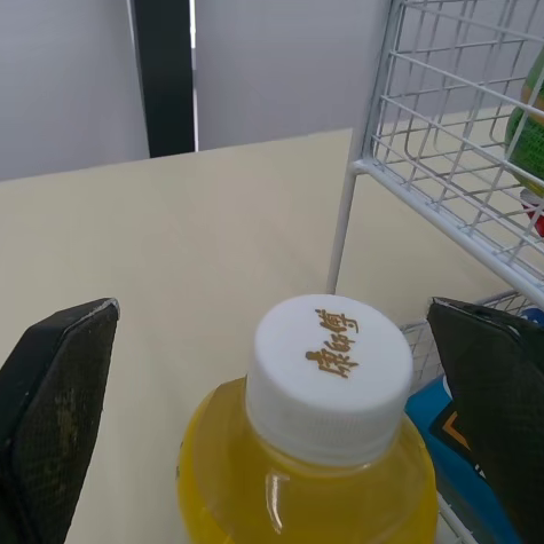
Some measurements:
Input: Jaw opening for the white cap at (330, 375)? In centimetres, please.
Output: 2.8 cm
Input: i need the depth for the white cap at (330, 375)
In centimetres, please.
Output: 7.8 cm
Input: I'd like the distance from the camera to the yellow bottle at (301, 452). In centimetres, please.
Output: 8.0 cm
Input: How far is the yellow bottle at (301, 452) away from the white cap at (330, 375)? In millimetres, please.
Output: 15 mm
